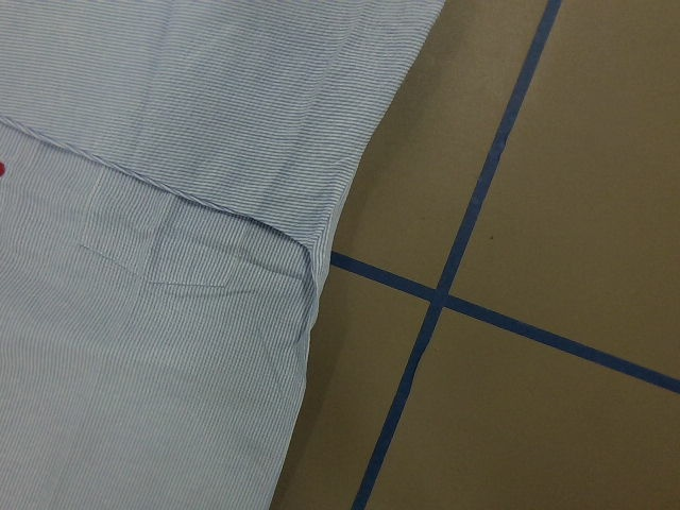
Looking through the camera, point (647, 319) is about 37.7 centimetres away.
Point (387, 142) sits 36.9 centimetres from the camera.
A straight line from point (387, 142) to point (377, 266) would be 9.3 centimetres long.
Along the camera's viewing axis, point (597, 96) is 37.2 centimetres out.
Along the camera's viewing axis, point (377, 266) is 37.0 centimetres out.
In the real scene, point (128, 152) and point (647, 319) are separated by 41.0 centimetres, point to point.
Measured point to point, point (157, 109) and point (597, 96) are 32.8 centimetres apart.
